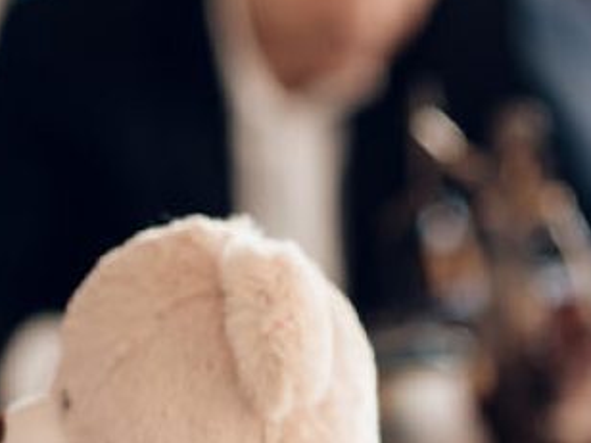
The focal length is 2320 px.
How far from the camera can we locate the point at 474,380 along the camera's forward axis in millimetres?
1799

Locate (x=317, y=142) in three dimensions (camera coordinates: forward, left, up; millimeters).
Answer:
(2496, -24, 85)

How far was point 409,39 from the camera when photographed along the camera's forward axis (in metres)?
2.60

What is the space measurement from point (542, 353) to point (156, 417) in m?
0.88

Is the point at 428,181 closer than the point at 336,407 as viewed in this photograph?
No

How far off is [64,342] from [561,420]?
0.83 m

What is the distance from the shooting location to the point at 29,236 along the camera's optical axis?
2.42 m

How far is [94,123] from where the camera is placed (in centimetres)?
243

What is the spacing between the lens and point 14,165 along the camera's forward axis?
243cm

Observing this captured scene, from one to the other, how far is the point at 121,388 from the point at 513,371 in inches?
33.5

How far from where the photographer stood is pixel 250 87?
2.46m

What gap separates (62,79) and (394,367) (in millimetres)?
652

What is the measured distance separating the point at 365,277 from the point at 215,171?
0.65 ft

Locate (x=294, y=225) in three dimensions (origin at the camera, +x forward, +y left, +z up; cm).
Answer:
(248, 0, 0)

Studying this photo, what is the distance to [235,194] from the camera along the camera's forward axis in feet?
8.10

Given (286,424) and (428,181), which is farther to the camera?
(428,181)

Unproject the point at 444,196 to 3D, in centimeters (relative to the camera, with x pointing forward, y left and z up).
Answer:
(196, -13, 2)

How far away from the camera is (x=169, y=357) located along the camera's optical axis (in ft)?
3.11

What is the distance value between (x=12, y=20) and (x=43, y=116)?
0.14 metres

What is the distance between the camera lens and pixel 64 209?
8.08 feet
